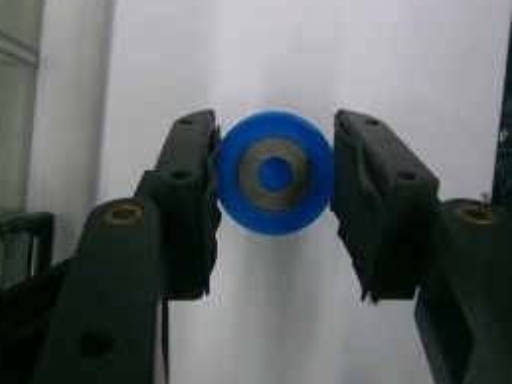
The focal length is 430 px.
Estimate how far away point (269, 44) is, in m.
0.13
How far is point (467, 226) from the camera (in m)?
0.07
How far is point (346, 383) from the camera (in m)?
0.14
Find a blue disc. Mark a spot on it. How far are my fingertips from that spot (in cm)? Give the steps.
Where the fingertips would meet: at (285, 172), depth: about 11.2 cm
Blue disc: at (273, 159), depth: about 9.3 cm
Forward = object depth - fingertip depth = 9.3 - 11.2 = -1.9 cm
Right of the fingertips: about -0.4 cm
Down from the fingertips: about -0.3 cm
Total distance = sqrt(forward^2 + right^2 + down^2) = sqrt((-1.9)^2 + (-0.4)^2 + (-0.3)^2) = 2.0 cm
